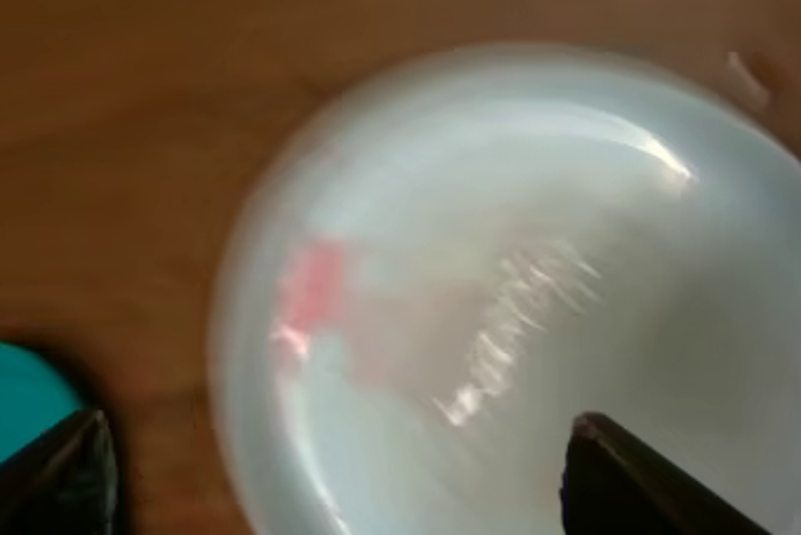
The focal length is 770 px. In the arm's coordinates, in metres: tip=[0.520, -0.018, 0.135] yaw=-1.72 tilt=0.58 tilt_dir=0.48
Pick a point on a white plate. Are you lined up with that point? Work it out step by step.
White plate: pixel (538, 248)
Where the gripper would land: (510, 302)
Offset right in the image ≈ 0.008 m
Offset up in the image ≈ 0.015 m
Image right, in the arm's axes = (cos(yaw), sin(yaw)) = (cos(-1.72), sin(-1.72)) = (-0.149, -0.989)
Image up, in the arm's axes = (-sin(yaw), cos(yaw)) = (0.989, -0.149)
Move = offset right * image right + offset up * image up = 0.008 * (-0.149, -0.989) + 0.015 * (0.989, -0.149) = (0.014, -0.010) m
Goal = tip + move = (0.520, -0.018) + (0.014, -0.010) = (0.534, -0.028) m
Distance to move = sqrt(0.014^2 + (-0.010)^2) = 0.017 m
Lined up (within 0.02 m)? 0.017 < 0.02, so yes
